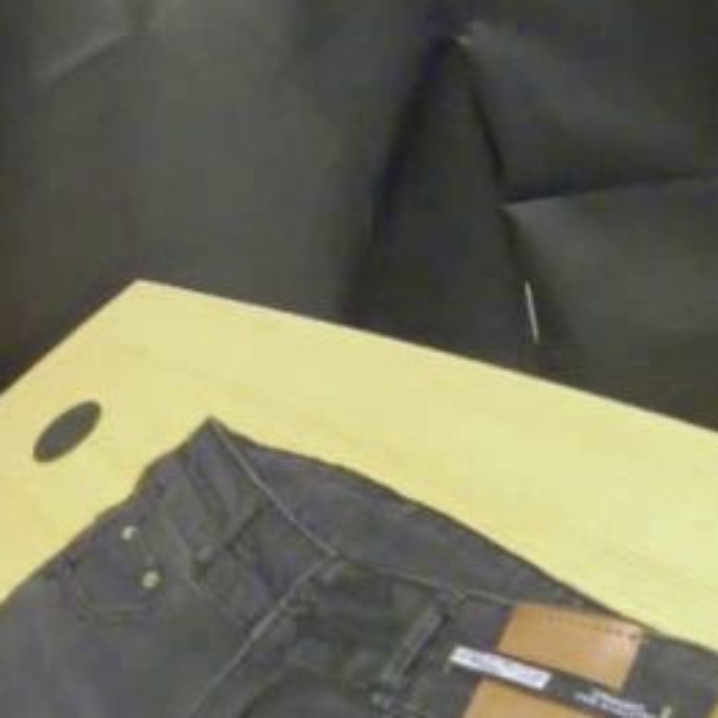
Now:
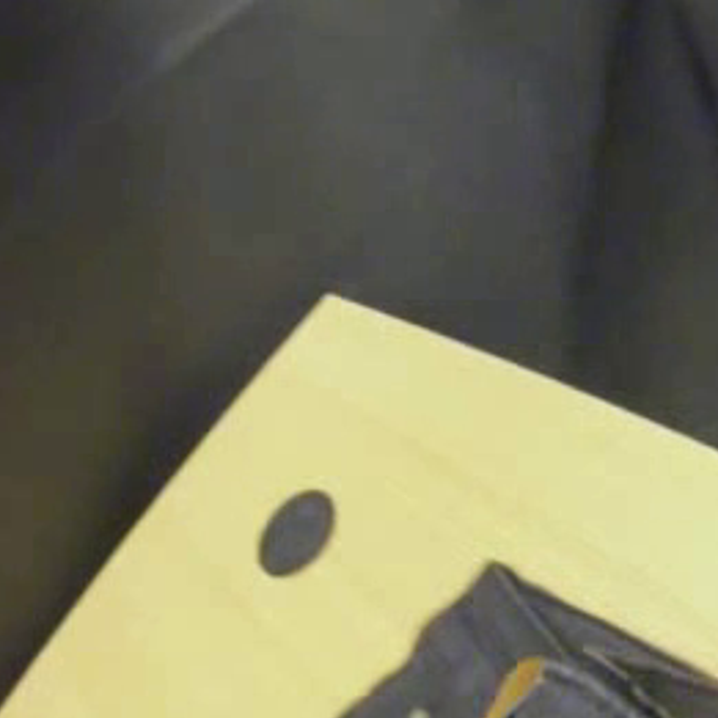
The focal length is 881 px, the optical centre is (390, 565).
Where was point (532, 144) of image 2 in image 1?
[328, 179]
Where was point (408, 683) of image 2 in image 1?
[126, 508]
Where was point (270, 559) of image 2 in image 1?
[42, 451]
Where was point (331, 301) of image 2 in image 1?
[140, 284]
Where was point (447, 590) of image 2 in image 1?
[166, 450]
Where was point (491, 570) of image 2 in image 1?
[200, 428]
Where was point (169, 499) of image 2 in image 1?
out of view
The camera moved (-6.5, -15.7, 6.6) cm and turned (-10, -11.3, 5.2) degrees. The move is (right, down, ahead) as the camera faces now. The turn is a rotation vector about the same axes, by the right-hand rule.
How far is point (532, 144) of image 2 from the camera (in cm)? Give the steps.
Match in image 1: (328, 179)
Lens distortion: too large to triangulate
Depth by eye ≈ 56.9 cm
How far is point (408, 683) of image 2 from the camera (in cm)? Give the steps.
Match in image 1: (126, 508)
Lens distortion: too large to triangulate
Depth by eye ≈ 37.7 cm
